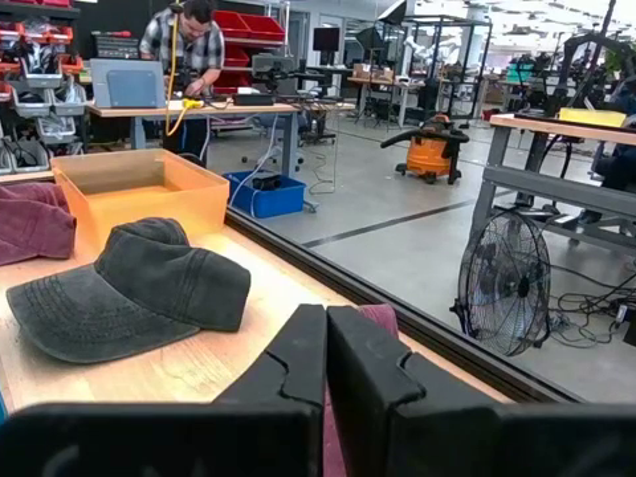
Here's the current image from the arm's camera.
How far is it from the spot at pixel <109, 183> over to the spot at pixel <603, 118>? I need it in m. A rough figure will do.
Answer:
2.2
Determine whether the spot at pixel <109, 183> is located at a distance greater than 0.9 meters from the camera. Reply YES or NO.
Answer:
NO.
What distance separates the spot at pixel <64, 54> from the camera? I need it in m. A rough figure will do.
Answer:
2.0
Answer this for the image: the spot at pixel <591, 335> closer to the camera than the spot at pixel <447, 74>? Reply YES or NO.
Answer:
YES.
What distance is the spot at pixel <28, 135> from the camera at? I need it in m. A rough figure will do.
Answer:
2.0
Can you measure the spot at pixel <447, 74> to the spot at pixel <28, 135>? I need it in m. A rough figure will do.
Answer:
4.2
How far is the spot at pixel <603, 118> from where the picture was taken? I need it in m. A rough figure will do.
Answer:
2.1
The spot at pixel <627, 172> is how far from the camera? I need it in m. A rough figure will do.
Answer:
2.3
